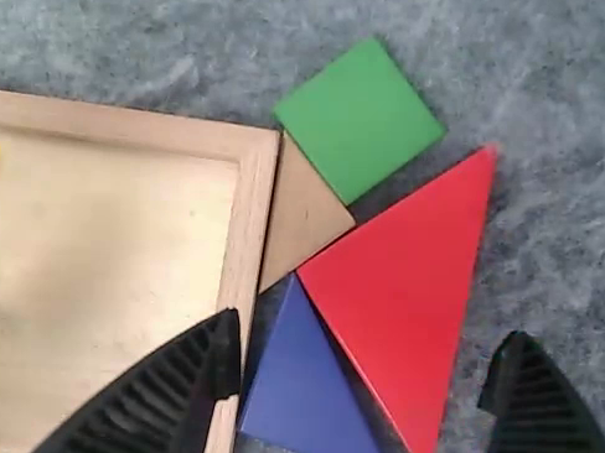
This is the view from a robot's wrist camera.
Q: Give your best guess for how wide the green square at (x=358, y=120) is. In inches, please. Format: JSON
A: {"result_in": 1.4}
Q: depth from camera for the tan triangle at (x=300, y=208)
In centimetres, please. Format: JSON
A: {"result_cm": 16.5}
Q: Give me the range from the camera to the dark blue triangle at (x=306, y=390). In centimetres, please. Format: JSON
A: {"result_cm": 15.9}
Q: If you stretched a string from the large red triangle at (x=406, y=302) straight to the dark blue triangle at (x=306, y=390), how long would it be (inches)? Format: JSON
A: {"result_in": 1.5}
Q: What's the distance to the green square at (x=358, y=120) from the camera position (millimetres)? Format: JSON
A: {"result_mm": 161}
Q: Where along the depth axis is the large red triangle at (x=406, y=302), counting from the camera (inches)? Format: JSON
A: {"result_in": 6.2}
